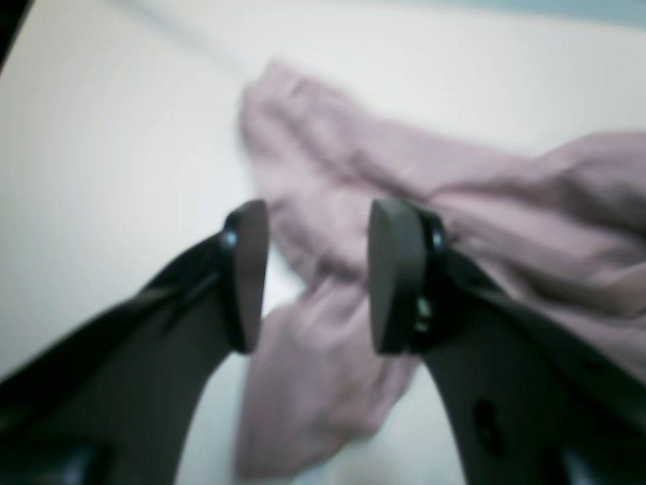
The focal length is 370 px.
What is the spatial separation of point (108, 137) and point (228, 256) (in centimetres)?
30.3

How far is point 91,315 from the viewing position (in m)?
0.277

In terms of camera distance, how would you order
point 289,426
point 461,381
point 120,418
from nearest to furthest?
point 120,418 → point 461,381 → point 289,426

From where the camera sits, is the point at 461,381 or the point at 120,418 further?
the point at 461,381

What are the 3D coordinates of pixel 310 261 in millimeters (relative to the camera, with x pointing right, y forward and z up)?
(-10, 286, -15)

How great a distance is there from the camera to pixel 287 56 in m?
0.356

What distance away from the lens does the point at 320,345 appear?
0.887ft

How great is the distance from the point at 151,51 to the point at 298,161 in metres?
0.192

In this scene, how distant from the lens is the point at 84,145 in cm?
32.1

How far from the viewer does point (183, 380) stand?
8.1 centimetres

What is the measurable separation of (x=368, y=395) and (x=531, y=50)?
1.221 ft

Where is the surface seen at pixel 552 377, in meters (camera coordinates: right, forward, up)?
(0.035, 0.055, -0.020)

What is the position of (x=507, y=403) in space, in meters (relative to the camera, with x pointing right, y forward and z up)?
(0.033, 0.065, -0.029)

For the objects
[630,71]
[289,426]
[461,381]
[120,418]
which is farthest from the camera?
[630,71]

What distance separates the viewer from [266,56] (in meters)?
0.355

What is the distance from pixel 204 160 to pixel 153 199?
54mm

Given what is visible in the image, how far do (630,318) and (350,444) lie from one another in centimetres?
22.3

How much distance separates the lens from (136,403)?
0.062m

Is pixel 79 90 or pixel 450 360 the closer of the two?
pixel 450 360

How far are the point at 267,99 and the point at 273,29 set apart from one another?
3.60 inches

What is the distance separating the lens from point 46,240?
11.61 inches

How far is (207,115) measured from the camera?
0.331m

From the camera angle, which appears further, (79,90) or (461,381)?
(79,90)
